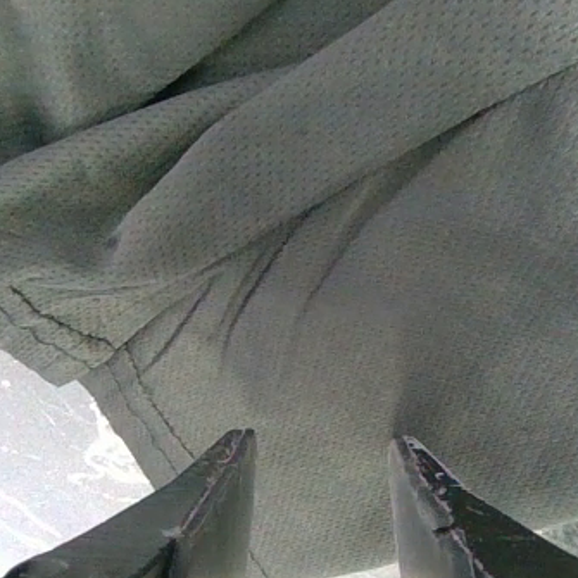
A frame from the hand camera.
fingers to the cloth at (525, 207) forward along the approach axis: 11 mm
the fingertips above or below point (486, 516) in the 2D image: above
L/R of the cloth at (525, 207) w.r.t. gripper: right
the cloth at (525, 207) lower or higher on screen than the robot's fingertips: higher
